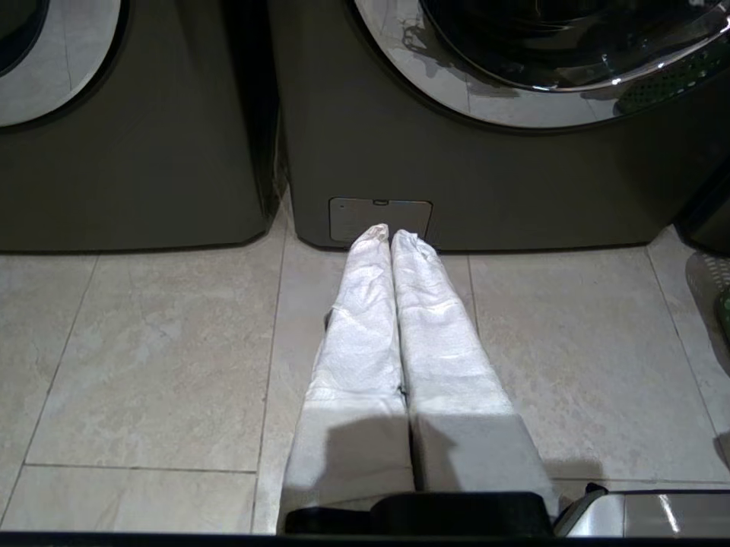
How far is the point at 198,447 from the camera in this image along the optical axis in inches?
28.07

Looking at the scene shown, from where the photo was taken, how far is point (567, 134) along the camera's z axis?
681 mm

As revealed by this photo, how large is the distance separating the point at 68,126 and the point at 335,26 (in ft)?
1.228

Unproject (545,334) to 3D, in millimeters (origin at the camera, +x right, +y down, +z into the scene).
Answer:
(293, 99, 830)

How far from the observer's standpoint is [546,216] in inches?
32.57

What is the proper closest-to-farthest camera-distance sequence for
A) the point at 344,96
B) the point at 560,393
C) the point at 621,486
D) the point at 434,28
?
the point at 434,28, the point at 344,96, the point at 621,486, the point at 560,393

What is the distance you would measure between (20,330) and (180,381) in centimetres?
29.0

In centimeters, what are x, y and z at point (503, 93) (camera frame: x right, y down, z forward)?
(16.4, -21.6, 61.1)

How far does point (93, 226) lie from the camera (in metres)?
0.804

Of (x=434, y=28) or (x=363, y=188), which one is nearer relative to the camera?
(x=434, y=28)

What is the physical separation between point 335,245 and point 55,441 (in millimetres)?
525

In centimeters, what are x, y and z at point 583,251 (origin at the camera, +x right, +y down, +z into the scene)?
(39.3, -4.0, 92.4)

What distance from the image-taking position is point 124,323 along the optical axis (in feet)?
2.654

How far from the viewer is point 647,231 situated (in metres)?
0.886

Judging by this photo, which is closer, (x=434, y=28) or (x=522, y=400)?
(x=434, y=28)

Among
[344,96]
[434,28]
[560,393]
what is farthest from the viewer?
[560,393]

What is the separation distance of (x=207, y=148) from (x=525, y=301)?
0.564 m

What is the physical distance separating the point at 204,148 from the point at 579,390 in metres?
0.662

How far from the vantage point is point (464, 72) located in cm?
58.5

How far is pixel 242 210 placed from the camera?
826mm

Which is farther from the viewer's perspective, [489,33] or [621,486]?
[621,486]

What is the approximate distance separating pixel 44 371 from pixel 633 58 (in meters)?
0.923

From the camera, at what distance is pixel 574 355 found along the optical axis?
2.661 ft
